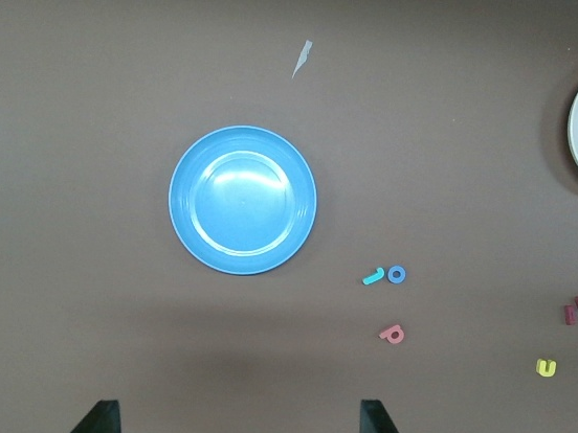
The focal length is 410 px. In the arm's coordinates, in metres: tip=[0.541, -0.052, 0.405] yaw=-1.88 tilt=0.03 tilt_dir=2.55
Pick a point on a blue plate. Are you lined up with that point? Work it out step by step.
Blue plate: pixel (241, 194)
Going straight down, the gripper lands at: (262, 267)
Gap right in the image ≈ -0.028 m
Gap up in the image ≈ 0.100 m
Image right, in the arm's axes = (cos(yaw), sin(yaw)) = (cos(-1.88), sin(-1.88)) = (-0.304, -0.953)
Image up, in the arm's axes = (-sin(yaw), cos(yaw)) = (0.953, -0.304)
Move = gap right × image right + gap up × image up = -0.028 × (-0.304, -0.953) + 0.100 × (0.953, -0.304) = (0.104, -0.004) m
New position = tip + move = (0.541, -0.052) + (0.104, -0.004) = (0.645, -0.056) m
Length of the move = √(0.104² + (-0.004)²) = 0.104 m
Lined up (within 0.02 m)? 0.104 ≥ 0.02, so no
